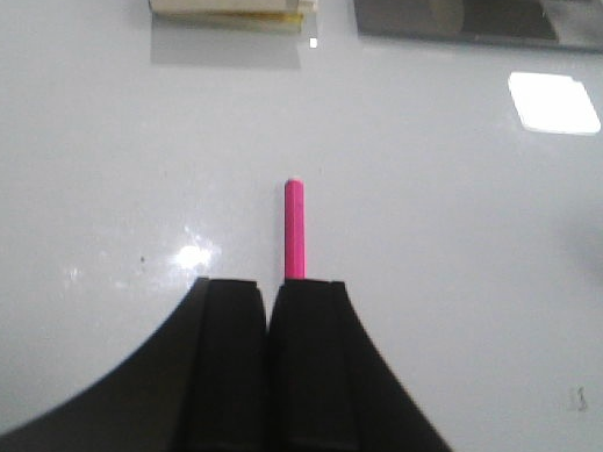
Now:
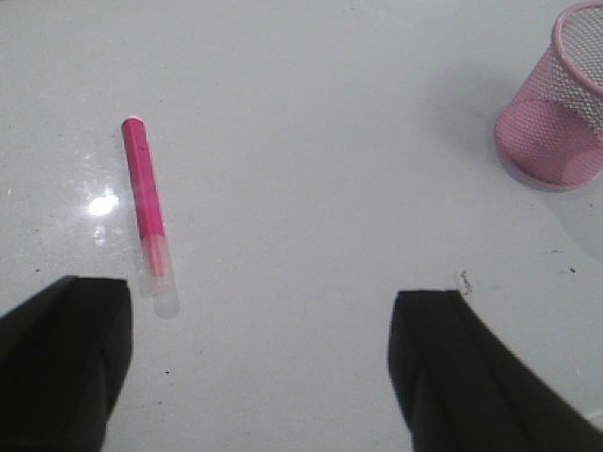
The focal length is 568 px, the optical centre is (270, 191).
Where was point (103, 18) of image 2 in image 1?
[284, 95]
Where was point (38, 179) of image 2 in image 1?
[209, 211]
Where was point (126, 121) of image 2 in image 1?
[289, 180]
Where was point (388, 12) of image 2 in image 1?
[536, 137]
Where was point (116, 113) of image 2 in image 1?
[282, 172]
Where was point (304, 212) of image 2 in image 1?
[433, 294]
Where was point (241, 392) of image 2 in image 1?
hidden
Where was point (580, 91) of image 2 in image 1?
out of view
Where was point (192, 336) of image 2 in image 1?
hidden
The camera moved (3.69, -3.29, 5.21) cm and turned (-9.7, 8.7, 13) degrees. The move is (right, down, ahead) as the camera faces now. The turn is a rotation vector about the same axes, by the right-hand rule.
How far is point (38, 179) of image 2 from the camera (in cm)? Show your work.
In image 1: (209, 211)
Lens distortion: small
With the camera's turn undone = (209, 211) rotated by (9.7, -8.7, -13) degrees = (115, 138)
Shift in x = 115 - 38 = 77 px
Pixels from centre = 115 - 270 = -155 px
Depth = (focal length * move right - pixels from centre * move ahead) / shift = (568 * 3.69 - (-155) * 5.21) / 77 = (2095.92 - (-807.55)) / 77 = 2903.47 / 77 = 37.7 cm
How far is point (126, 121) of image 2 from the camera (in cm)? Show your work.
In image 1: (289, 180)
Lens distortion: small
With the camera's turn undone = (289, 180) rotated by (9.7, -8.7, -13) degrees = (188, 89)
Shift in x = 188 - 126 = 62 px
Pixels from centre = 188 - 270 = -82 px
Depth = (focal length * move right - pixels from centre * move ahead) / shift = (568 * 3.69 - (-82) * 5.21) / 62 = (2095.92 - (-427.22)) / 62 = 2523.14 / 62 = 40.7 cm
